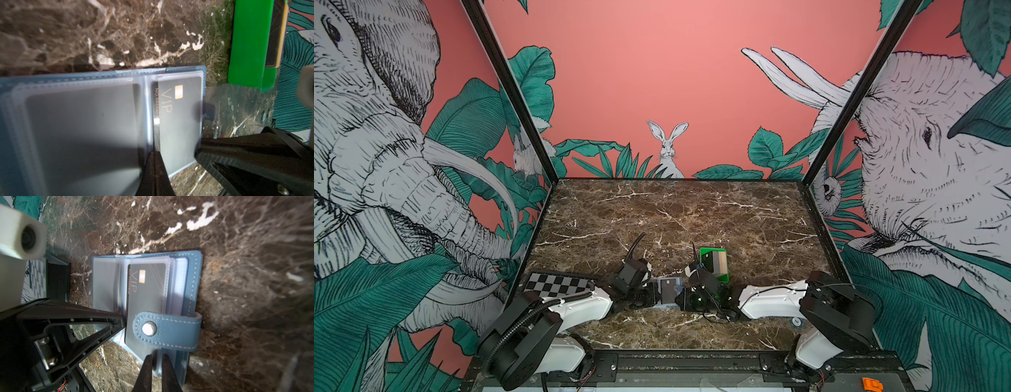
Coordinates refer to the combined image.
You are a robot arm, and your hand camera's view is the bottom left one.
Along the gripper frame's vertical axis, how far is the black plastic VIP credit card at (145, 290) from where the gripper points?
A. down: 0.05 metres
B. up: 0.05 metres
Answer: B.
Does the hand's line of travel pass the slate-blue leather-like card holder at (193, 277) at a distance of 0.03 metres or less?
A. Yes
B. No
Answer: B.
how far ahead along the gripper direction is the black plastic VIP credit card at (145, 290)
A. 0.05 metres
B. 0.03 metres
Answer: B.
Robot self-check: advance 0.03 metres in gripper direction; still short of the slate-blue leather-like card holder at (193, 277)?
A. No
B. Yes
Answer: A.
